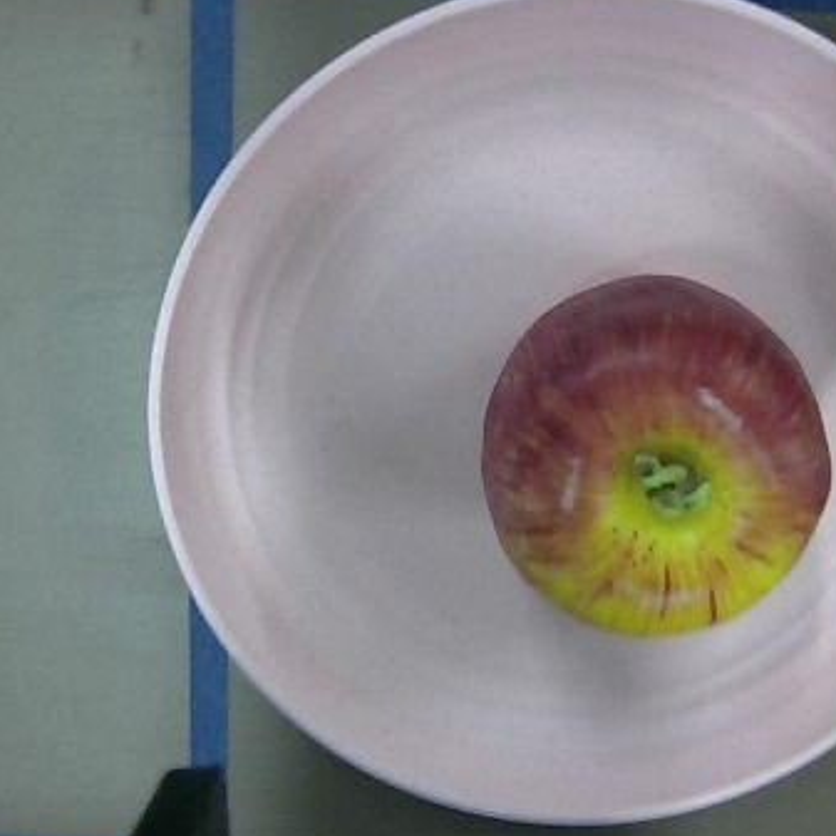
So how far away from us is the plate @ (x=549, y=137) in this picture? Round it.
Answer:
The camera is 27 cm from the plate @ (x=549, y=137).
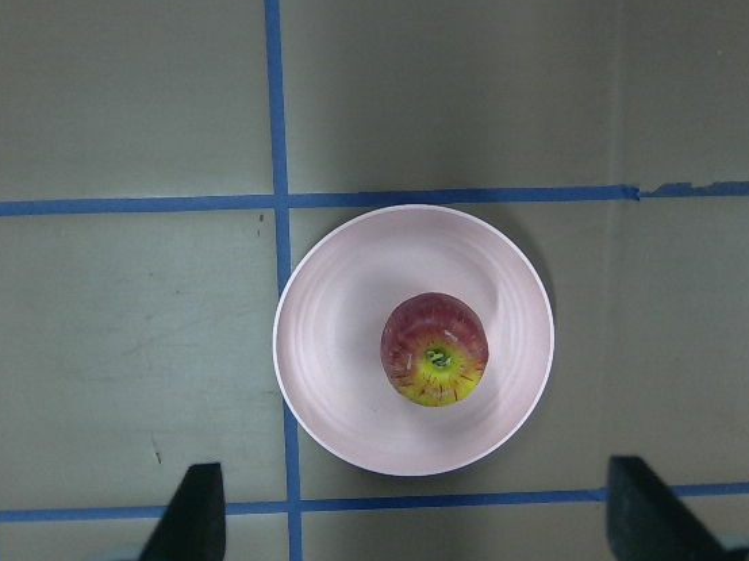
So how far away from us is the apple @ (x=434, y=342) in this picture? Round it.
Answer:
The camera is 40 cm from the apple @ (x=434, y=342).
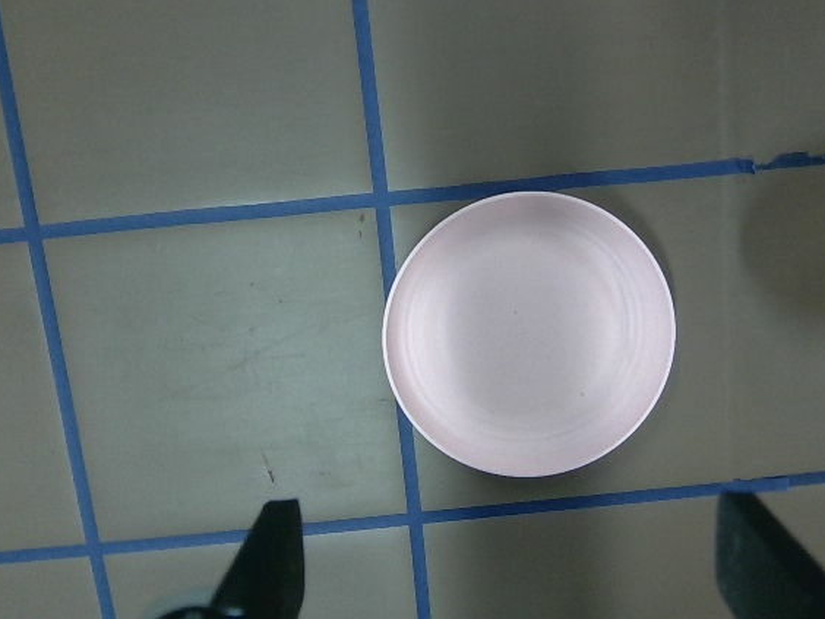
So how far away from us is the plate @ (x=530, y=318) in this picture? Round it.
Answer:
The camera is 48 cm from the plate @ (x=530, y=318).
